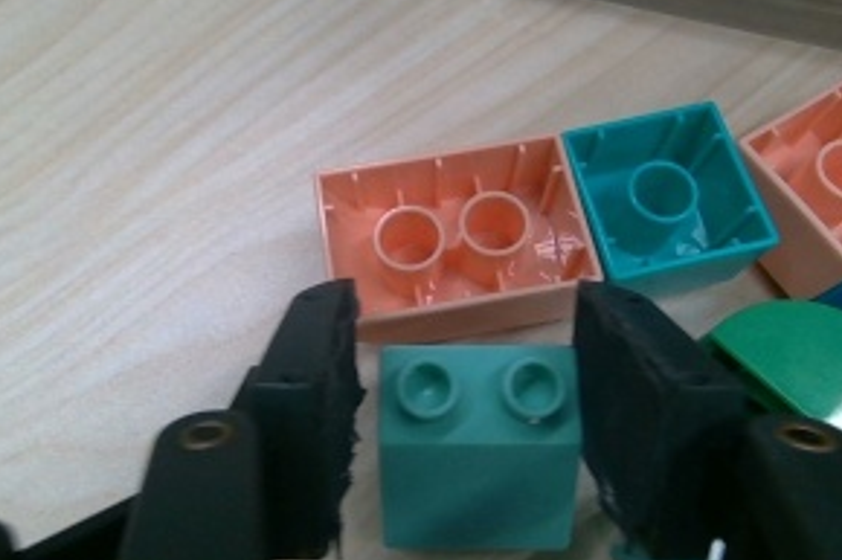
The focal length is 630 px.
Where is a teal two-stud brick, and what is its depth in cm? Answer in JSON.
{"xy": [477, 401], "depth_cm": 8.8}
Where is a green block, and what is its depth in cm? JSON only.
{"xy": [828, 372], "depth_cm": 9.6}
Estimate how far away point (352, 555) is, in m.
0.119
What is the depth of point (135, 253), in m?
0.141
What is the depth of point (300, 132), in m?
0.150
